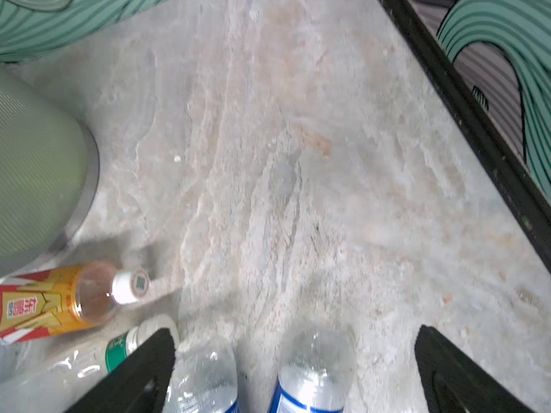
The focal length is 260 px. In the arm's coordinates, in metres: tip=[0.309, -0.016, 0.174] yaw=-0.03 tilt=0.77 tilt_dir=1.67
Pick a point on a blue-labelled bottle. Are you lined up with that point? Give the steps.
Blue-labelled bottle: at (302, 412)
Spot straight below the gripper: (311, 301)
Gap right in the picture ≈ -0.006 m
Gap up in the picture ≈ -0.066 m
Picture right, in the arm's axes = (cos(yaw), sin(yaw)) = (cos(-0.03), sin(-0.03)) = (1.000, -0.030)
Picture up, in the arm's axes = (-sin(yaw), cos(yaw)) = (0.030, 1.000)
Move = gap right × picture right + gap up × picture up = -0.006 × (1.000, -0.030) + (-0.066) × (0.030, 1.000) = (-0.008, -0.066) m
Target = tip + move = (0.309, -0.016) + (-0.008, -0.066) = (0.301, -0.082) m
Distance to move = √((-0.008)² + (-0.066)²) = 0.066 m
Lined up (within 0.02 m)? 0.066 ≥ 0.02, so no
